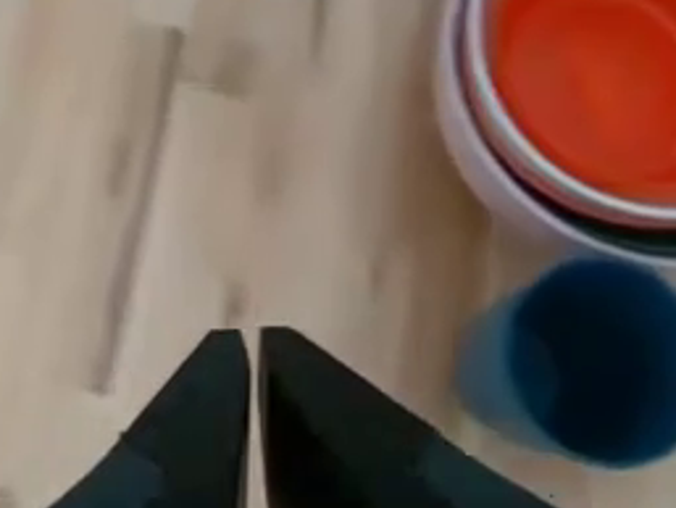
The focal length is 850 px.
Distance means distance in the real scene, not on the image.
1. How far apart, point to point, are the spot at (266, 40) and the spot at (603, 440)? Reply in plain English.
0.251 m or so.
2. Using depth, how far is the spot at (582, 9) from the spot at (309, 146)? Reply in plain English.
They're about 0.142 m apart.
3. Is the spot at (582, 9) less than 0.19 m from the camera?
No.
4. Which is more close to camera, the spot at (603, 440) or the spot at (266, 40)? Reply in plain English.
The spot at (603, 440), it seems.
